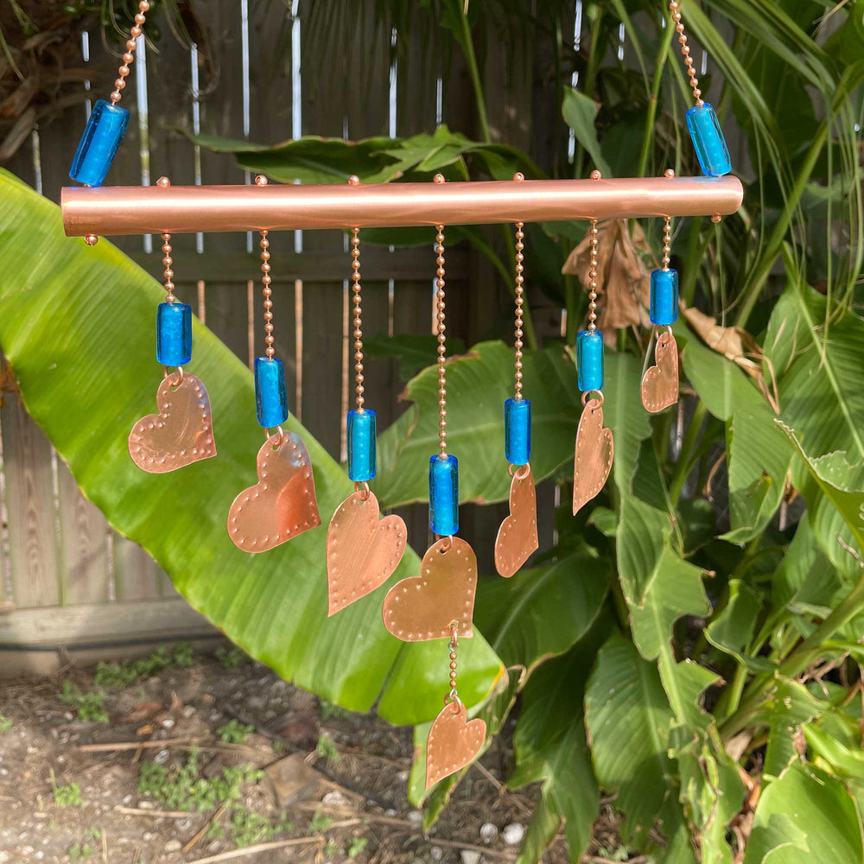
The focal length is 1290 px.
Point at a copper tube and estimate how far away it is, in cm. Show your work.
Pixel: (382, 202)
Endpoints: (66, 212), (740, 197)
Size in the image = sqrt((740 - 66)^2 + (212 - 197)^2) = 674 px
True size: about 23.9 cm
Distance from the camera = focal length * true size / size in the image = 1290 * 23.9 / 674 = 45.7 cm
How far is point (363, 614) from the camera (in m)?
0.65
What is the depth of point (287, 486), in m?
0.48
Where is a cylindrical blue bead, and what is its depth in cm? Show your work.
Pixel: (98, 143)
Endpoints: (83, 182), (114, 105)
Size in the image = sqrt((114 - 83)^2 + (182 - 105)^2) = 83 px
True size: about 2.8 cm
Distance from the camera = focal length * true size / size in the image = 1290 * 2.8 / 83 = 43.5 cm
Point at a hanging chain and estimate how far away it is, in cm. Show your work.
Pixel: (441, 339)
Endpoints: (440, 225), (441, 458)
Size in the image = sqrt((441 - 440)^2 + (458 - 225)^2) = 233 px
True size: about 8.6 cm
Distance from the camera = focal length * true size / size in the image = 1290 * 8.6 / 233 = 47.6 cm
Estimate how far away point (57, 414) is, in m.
0.59
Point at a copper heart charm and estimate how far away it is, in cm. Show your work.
Pixel: (361, 549)
Endpoints: (333, 613), (375, 498)
Size in the image = sqrt((375 - 333)^2 + (613 - 498)^2) = 122 px
True size: about 4.6 cm
Distance from the camera = focal length * true size / size in the image = 1290 * 4.6 / 122 = 48.6 cm
